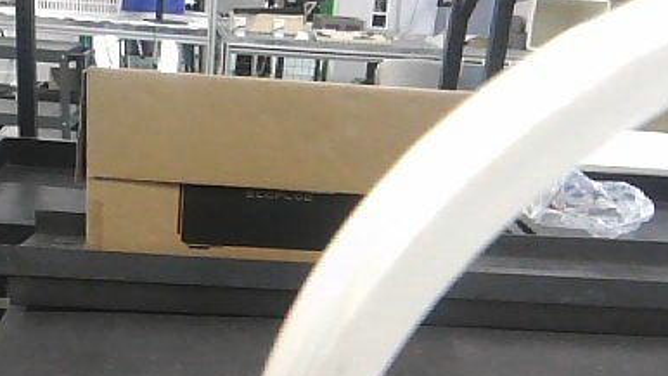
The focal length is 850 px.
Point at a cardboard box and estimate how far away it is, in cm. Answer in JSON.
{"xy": [222, 165], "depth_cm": 99.3}
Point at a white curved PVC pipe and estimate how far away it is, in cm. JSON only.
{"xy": [629, 61], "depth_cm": 7.7}
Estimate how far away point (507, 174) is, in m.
0.079
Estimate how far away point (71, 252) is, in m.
0.988
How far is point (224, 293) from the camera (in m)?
1.028
